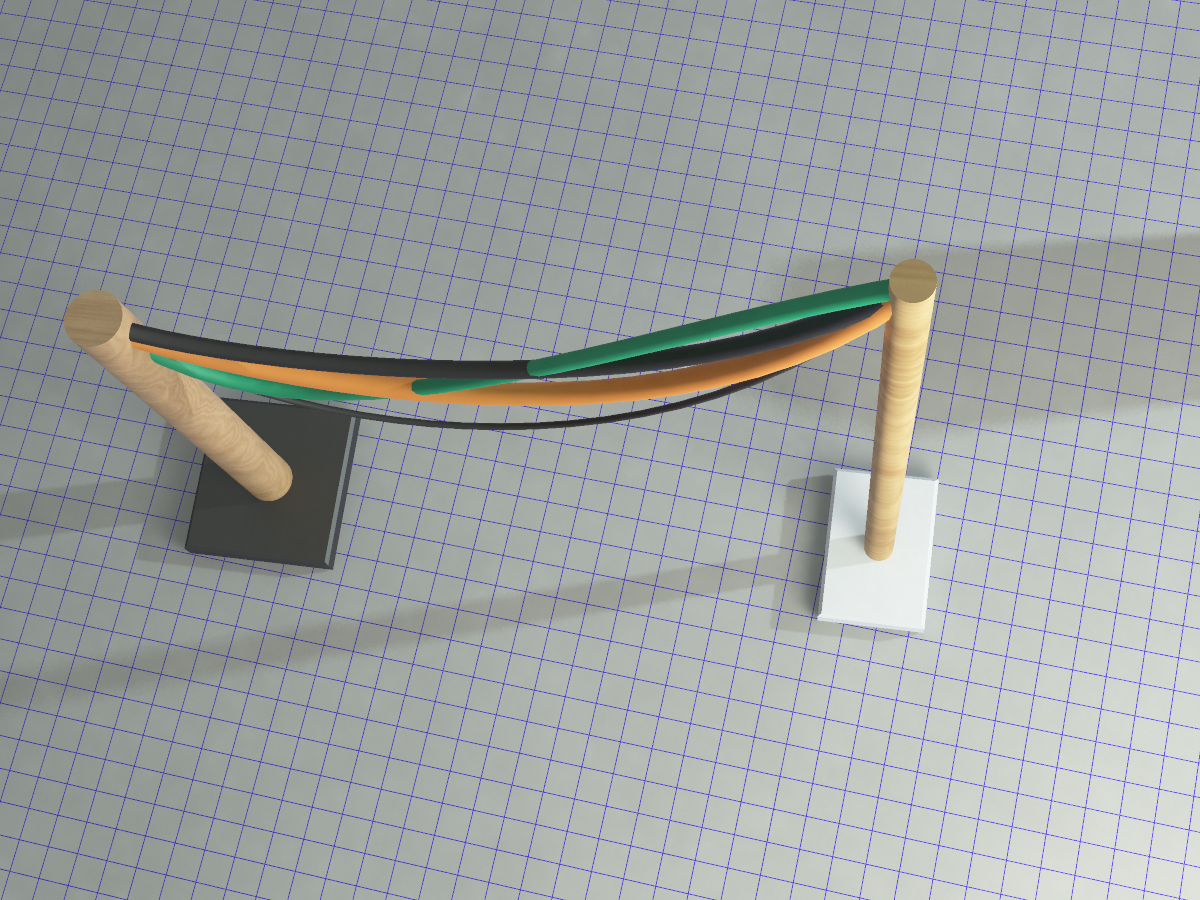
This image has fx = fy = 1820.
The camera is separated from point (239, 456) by 99.7 cm.
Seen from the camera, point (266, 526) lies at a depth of 107.4 cm.
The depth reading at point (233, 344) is 83.6 cm.
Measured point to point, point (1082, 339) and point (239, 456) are 49.0 cm apart.
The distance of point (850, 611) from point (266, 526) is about 34.5 cm.
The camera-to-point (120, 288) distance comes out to 114.6 cm.
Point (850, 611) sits 101.9 cm from the camera.
